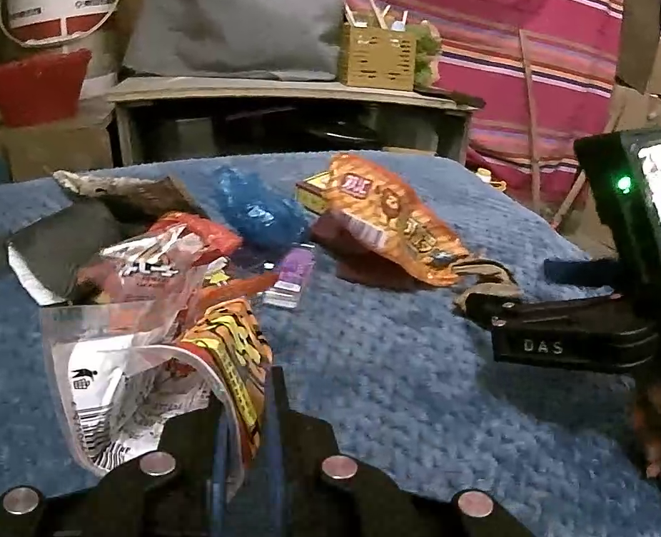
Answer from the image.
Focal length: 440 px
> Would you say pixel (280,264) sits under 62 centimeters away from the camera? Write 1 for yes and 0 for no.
1
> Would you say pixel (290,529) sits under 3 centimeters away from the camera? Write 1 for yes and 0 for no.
0
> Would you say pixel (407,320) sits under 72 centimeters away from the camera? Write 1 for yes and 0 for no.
1
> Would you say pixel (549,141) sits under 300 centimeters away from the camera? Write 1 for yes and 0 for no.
1
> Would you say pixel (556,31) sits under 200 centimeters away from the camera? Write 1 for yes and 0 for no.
1
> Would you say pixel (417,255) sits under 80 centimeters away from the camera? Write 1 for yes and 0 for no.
1
